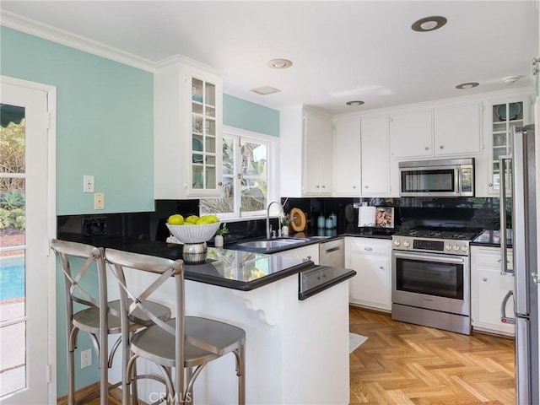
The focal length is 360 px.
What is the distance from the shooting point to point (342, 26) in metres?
2.10

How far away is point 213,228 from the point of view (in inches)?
73.9

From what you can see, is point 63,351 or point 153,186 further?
point 153,186

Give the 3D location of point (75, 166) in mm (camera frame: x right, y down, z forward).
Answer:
(-1256, -232, 2305)

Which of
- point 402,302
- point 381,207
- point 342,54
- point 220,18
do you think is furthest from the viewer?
point 381,207

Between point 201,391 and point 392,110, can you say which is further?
point 392,110

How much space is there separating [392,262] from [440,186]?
37.3 inches

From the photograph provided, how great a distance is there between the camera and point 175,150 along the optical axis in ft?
8.65

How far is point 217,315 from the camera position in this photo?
73.8 inches

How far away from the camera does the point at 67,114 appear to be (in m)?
2.26

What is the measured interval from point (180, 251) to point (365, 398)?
5.14 ft

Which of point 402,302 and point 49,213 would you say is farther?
point 402,302

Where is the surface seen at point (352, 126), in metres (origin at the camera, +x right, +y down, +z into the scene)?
(1.01, -0.93, 4.37)

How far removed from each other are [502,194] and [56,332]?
2895 millimetres

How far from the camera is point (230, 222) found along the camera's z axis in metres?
3.52

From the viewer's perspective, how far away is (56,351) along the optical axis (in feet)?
7.28

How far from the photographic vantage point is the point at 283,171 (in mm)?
4102

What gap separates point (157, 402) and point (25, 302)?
1.05 metres

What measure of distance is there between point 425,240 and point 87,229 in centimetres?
302

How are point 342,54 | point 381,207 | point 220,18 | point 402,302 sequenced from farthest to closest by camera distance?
point 381,207 → point 402,302 → point 342,54 → point 220,18

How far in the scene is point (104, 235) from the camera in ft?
8.02

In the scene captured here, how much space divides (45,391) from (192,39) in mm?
2364

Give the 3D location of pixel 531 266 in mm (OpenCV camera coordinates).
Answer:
(1434, 350, 1959)
